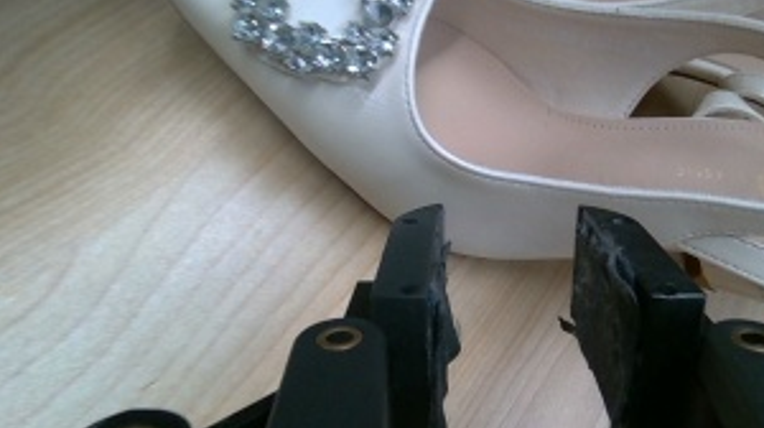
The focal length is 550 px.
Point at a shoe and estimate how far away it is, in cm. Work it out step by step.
Position in the image: (485, 126)
Edge pixels: (551, 254), (599, 12)
Size in pixels = sqrt((599 - 551)^2 + (254 - 12)^2) = 247 px
Real size ≈ 7.2 cm
Distance from the camera = focal length * real size / size in pixels = 550 * 7.2 / 247 = 16.0 cm
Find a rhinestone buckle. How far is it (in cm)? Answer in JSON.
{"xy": [299, 47], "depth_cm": 13.5}
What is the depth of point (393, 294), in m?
0.08
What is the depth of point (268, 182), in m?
0.16
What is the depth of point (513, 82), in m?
0.18
